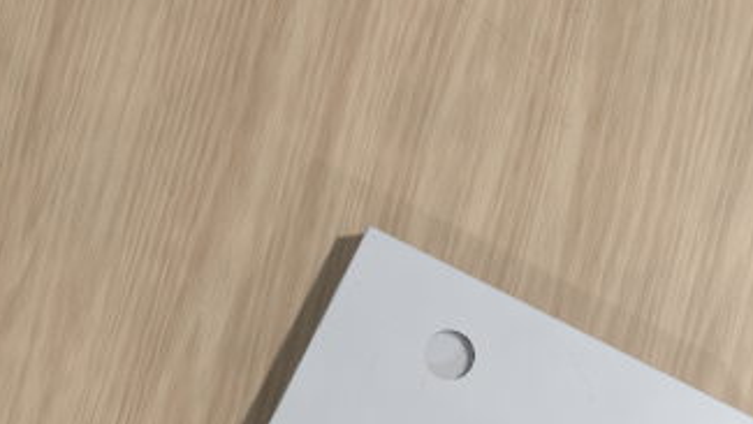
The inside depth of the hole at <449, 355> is 0.4 cm.
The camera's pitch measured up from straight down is 9°.
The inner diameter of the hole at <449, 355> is 1.3 cm.
